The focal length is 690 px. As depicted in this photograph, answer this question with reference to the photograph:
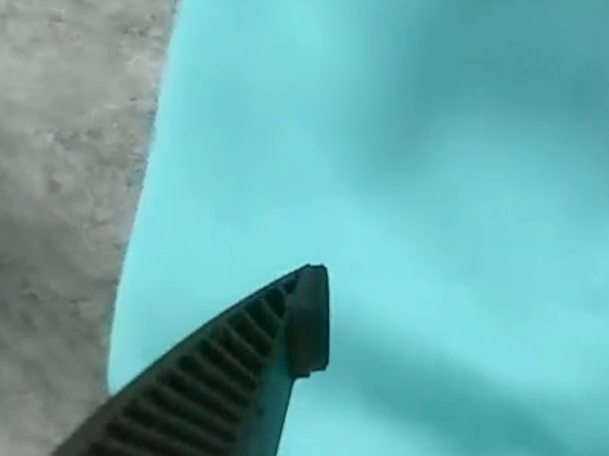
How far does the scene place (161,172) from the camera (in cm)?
18.9

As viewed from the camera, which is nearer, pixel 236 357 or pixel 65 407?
pixel 236 357

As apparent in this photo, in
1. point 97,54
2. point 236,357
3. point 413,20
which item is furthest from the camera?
point 97,54

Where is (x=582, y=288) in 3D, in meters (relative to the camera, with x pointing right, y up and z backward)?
(0.067, -0.015, -0.162)

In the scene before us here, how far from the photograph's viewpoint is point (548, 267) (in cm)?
16.4

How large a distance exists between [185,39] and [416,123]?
62 mm

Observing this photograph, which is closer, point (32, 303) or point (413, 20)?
point (413, 20)

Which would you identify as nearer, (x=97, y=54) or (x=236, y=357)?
(x=236, y=357)

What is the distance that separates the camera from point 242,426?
9.5 cm

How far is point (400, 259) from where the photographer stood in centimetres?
17.6

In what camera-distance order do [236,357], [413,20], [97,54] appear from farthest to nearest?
[97,54], [413,20], [236,357]

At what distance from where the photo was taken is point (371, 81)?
0.165 meters

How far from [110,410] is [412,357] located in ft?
0.341

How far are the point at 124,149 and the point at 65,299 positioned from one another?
0.051 m

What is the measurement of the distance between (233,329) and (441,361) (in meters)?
0.083

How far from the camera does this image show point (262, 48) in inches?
6.69

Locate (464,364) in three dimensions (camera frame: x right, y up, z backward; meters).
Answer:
(0.041, -0.035, -0.178)

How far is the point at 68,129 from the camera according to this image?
0.636 ft

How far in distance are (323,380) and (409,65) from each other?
3.50 inches

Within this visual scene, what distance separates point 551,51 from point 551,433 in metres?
0.096

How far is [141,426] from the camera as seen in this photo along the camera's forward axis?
0.305 feet

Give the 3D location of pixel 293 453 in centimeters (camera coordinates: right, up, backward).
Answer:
(-0.3, -6.4, -20.2)

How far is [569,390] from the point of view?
170 millimetres
